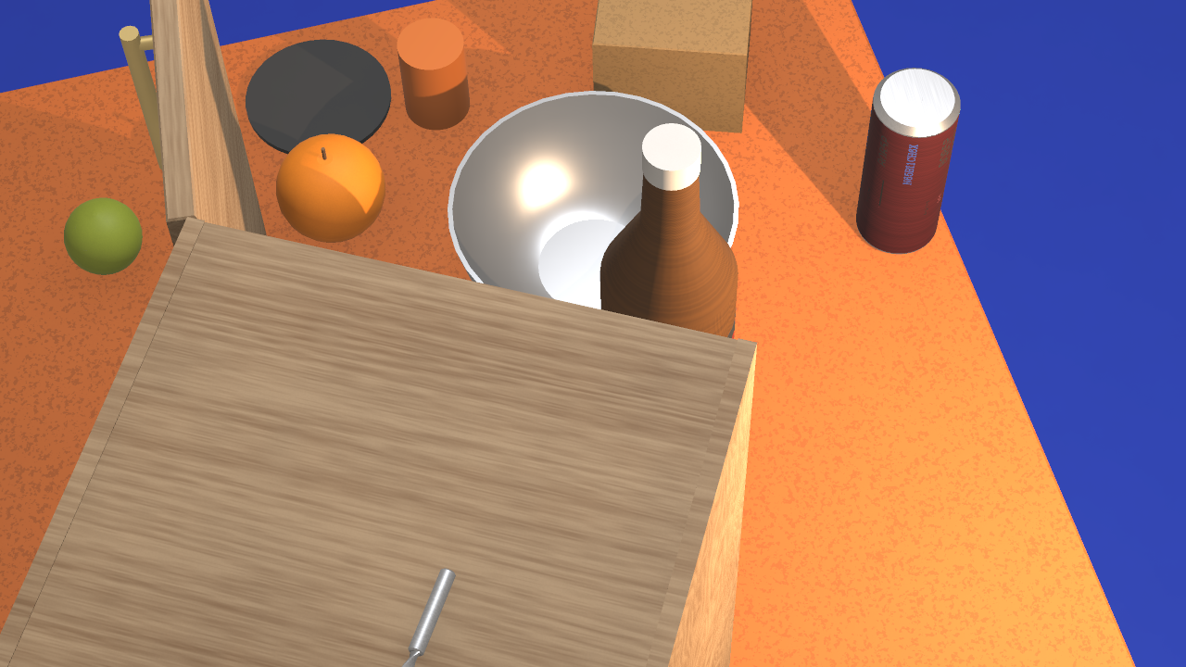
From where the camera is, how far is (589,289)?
144.4 centimetres

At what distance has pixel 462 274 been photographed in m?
1.46

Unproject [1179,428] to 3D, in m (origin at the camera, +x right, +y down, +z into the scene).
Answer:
(0.617, 0.100, 2.361)

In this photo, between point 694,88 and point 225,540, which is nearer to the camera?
point 225,540

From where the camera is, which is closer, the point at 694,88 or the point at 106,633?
the point at 106,633

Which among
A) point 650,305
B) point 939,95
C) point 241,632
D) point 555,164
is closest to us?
point 241,632

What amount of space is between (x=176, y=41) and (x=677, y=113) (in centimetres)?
44.1

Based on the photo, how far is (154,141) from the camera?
132.0 cm

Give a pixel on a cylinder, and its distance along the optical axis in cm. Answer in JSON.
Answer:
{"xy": [434, 73], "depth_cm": 146.8}

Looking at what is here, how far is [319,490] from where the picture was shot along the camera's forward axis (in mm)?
943

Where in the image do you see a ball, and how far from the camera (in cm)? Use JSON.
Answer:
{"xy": [103, 236], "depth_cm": 142.3}

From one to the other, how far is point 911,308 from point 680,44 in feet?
0.74

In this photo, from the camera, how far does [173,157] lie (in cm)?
103.7

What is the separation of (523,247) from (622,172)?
0.272 ft

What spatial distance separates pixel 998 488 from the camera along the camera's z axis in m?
1.37

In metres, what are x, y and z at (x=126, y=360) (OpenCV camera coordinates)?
(-0.204, 0.012, 0.978)

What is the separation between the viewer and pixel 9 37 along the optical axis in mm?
2671

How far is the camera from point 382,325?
98.6 cm

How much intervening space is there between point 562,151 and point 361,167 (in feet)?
0.44
